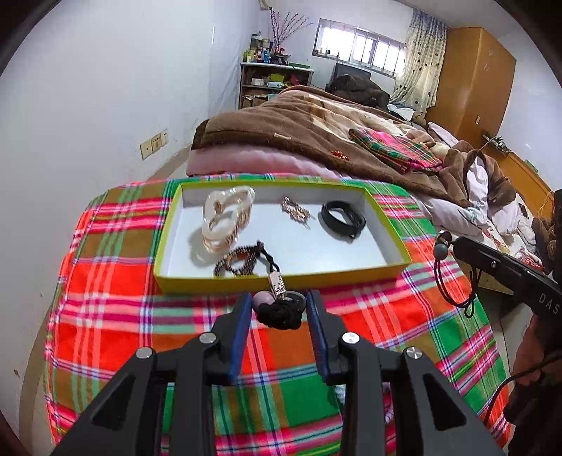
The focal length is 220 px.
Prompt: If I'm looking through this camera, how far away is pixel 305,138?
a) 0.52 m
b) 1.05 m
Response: a) 0.52 m

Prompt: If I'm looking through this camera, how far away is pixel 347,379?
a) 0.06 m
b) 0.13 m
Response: a) 0.06 m

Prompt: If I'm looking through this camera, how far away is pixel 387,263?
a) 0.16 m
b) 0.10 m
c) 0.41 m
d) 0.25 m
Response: d) 0.25 m

